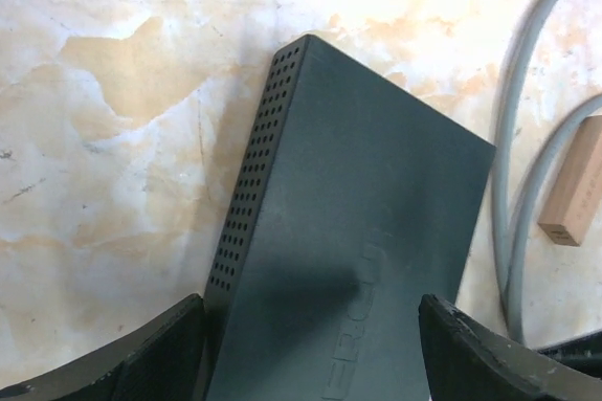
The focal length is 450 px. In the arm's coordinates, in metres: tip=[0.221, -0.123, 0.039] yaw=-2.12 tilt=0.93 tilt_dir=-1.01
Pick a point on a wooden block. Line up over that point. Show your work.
Wooden block: pixel (594, 151)
Spot straight below the gripper: (305, 304)
Gap right in the picture ≈ 0.195 m
Gap up in the picture ≈ 0.067 m
Picture right, in the arm's axes = (cos(yaw), sin(yaw)) = (cos(-2.12), sin(-2.12)) = (-0.522, -0.853)
Picture up, in the arm's axes = (-sin(yaw), cos(yaw)) = (0.853, -0.522)
Move = gap right * picture right + gap up * picture up = 0.195 * (-0.522, -0.853) + 0.067 * (0.853, -0.522) = (-0.045, -0.201) m
Goal = tip + move = (0.221, -0.123) + (-0.045, -0.201) = (0.176, -0.324) m
Distance to move = sqrt((-0.045)^2 + (-0.201)^2) = 0.206 m
Lined up before moving (within 0.02 m)? 0.206 >= 0.02, so no
